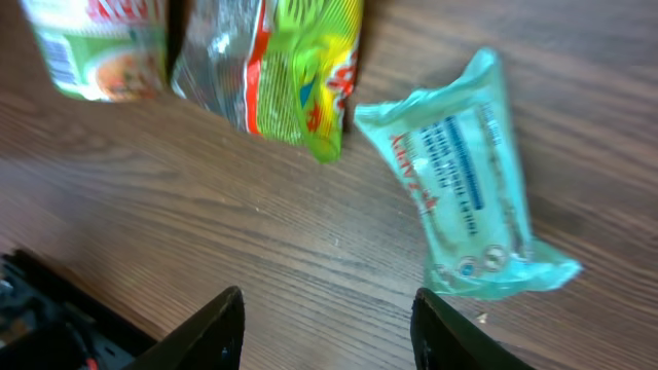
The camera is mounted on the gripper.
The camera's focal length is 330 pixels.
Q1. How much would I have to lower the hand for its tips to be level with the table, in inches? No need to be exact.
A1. approx. 5 inches

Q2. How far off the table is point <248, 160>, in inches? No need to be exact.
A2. approx. 0 inches

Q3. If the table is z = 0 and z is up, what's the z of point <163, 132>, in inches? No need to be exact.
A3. approx. 0 inches

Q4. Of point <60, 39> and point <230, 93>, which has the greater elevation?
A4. point <60, 39>

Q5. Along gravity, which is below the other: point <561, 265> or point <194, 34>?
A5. point <561, 265>

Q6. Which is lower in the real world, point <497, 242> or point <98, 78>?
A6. point <497, 242>

